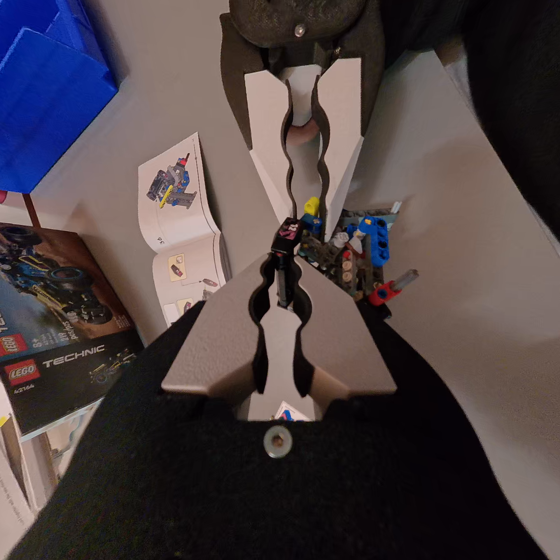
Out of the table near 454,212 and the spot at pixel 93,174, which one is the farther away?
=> spot at pixel 93,174
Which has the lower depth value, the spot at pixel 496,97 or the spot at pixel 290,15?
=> spot at pixel 290,15
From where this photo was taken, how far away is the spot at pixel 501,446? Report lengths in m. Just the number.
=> 0.199
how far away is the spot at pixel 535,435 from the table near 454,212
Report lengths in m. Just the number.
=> 0.194
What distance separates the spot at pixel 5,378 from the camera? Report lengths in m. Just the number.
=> 0.209
